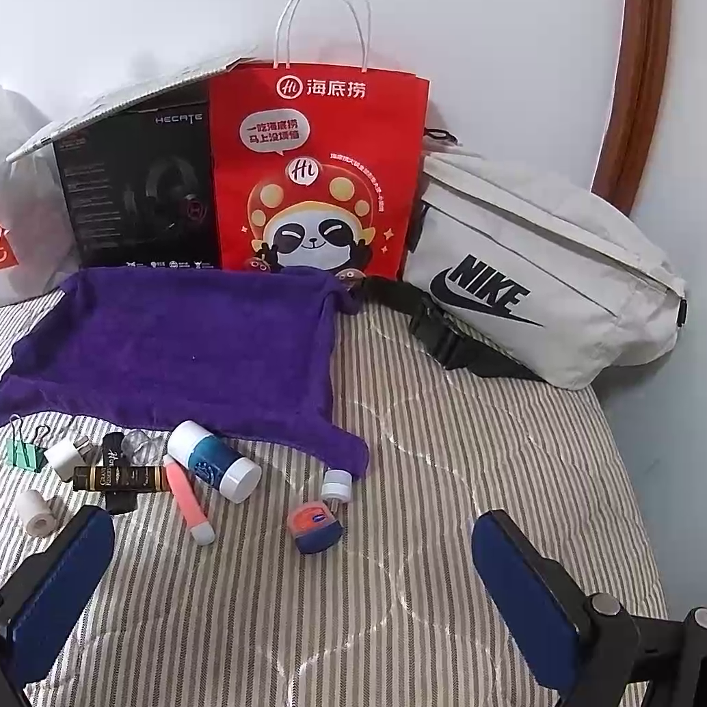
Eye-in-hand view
Relative to the camera, the Nike bag seen at (537, 263) sits at a depth of 366 mm.
Between the white-capped blue bottle seen at (230, 473) and the towel seen at (157, 349), the distance is 199 mm.
The span of the white-capped blue bottle from edge to edge is 35 mm.
End to end, the white-capped blue bottle spans about 81 mm.
The z-distance from the camera to the white-capped blue bottle is 313 mm.
